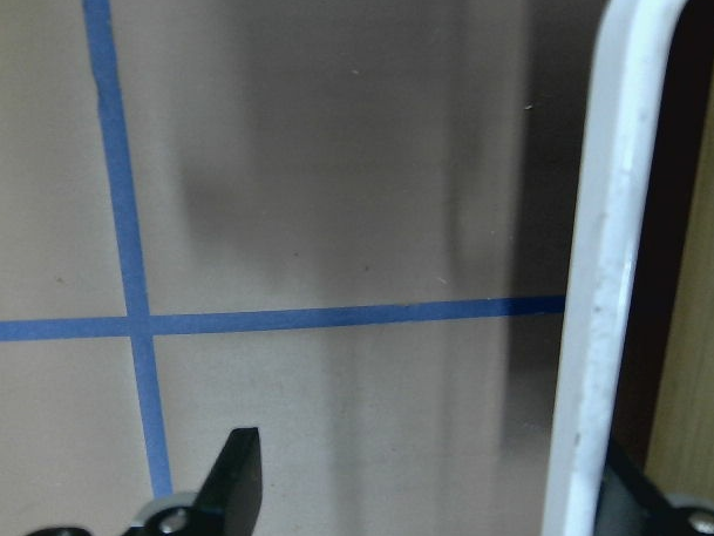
distance from the spot at (x=134, y=248) to the spot at (x=521, y=447) (mm) = 233
the spot at (x=463, y=25) range from camera (mm) = 235
camera proximity the spot at (x=521, y=447) vs the spot at (x=457, y=112) = spot at (x=457, y=112)
est. distance the spot at (x=455, y=360) to the spot at (x=242, y=61) (mm) = 178
farthest of the spot at (x=455, y=360) and the spot at (x=134, y=248) = spot at (x=455, y=360)
